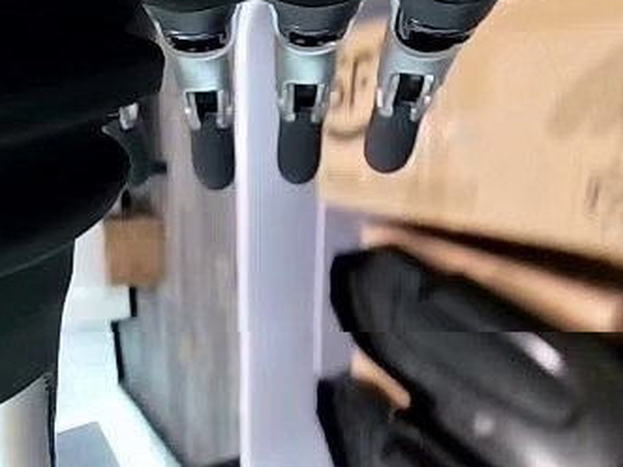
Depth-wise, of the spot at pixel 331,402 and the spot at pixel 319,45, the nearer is the spot at pixel 319,45.
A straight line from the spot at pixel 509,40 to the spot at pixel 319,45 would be 22cm long.
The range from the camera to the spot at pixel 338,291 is 54cm.
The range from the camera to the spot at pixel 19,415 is 7cm.
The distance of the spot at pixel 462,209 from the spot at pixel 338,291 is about 19cm.
